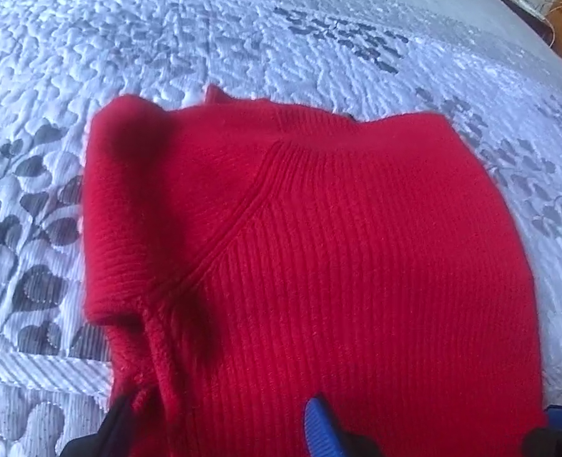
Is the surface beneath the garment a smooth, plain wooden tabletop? No, it is a patterned quilted cover.
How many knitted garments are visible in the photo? There is one knitted garment visible.
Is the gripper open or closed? The gripper is open.
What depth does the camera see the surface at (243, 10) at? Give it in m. 0.44 metres
